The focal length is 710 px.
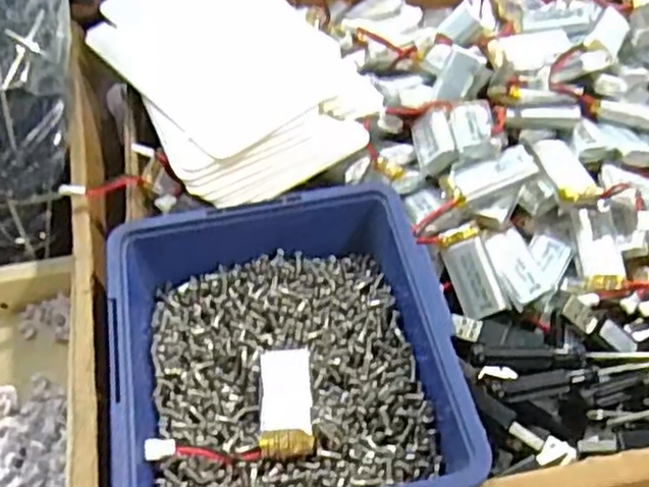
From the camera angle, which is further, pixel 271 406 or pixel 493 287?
pixel 493 287

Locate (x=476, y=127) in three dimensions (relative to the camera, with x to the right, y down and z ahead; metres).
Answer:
(0.073, -0.055, 0.342)

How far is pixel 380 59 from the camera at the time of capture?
399 mm

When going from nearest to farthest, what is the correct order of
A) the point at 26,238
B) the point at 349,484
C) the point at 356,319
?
the point at 349,484
the point at 356,319
the point at 26,238

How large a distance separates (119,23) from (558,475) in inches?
13.24

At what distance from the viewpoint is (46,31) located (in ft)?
1.127

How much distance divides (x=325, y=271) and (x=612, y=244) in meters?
0.136

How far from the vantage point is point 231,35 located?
41.2cm

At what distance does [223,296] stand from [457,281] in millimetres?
104

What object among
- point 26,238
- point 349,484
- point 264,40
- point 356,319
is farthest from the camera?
point 264,40

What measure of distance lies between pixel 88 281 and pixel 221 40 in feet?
0.577

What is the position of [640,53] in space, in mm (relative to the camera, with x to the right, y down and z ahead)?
(174, -104, 388)

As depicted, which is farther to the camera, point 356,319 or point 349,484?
point 356,319

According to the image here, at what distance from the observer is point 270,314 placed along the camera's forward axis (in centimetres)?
30.1

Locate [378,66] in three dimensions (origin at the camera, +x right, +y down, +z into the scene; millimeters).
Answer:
(30, -97, 398)

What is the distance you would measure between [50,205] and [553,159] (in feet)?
0.793

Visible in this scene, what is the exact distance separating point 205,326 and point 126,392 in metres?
0.052

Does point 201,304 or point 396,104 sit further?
point 396,104

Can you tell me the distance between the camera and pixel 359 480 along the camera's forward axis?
244 millimetres

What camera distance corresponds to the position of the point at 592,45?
1.188ft

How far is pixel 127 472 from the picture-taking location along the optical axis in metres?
0.234

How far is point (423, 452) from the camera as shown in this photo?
251mm

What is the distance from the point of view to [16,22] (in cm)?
32.8
